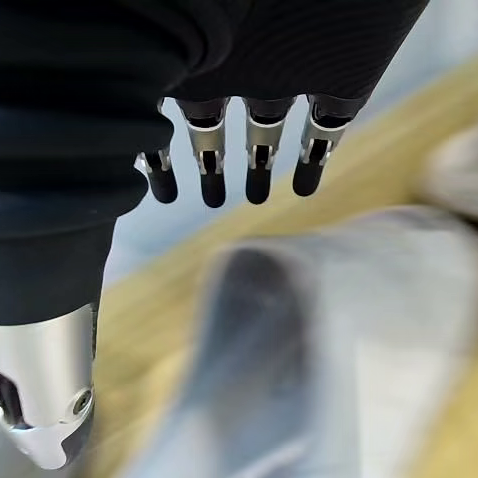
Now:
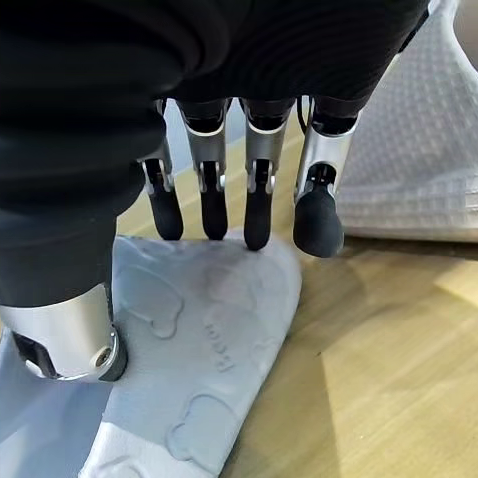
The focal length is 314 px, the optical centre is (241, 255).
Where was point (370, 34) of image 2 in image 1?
on the gripper
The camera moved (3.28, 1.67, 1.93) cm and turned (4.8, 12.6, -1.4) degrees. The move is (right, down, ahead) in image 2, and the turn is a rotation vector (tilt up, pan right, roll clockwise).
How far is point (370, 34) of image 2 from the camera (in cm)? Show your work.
Match in image 1: it moves with the camera, so can't triangulate
Depth by eye ≈ 6.3 cm
